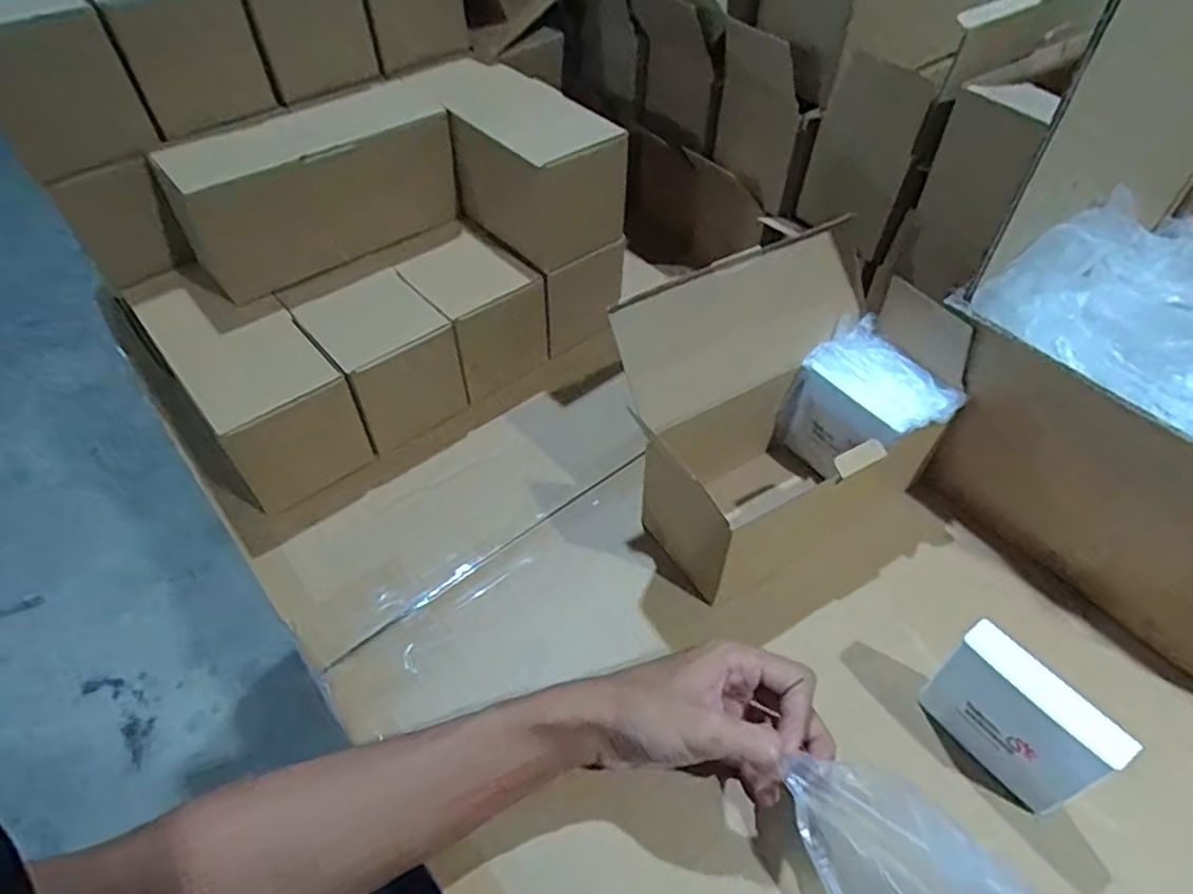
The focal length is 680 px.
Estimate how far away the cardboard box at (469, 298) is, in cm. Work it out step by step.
Edge pixels: (448, 240), (525, 376)
Physical size ≈ 14.1 cm
Size in pixels = √((525 - 448)² + (376 - 240)²) = 156 px
Distance from the camera = focal length · physical size / size in pixels = 680 · 14.1 / 156 = 61.5 cm
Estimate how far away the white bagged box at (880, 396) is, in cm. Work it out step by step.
Edge pixels: (912, 357), (814, 472)
Physical size ≈ 11.5 cm
Size in pixels = √((912 - 814)² + (472 - 357)²) = 151 px
Distance from the camera = focal length · physical size / size in pixels = 680 · 11.5 / 151 = 51.8 cm
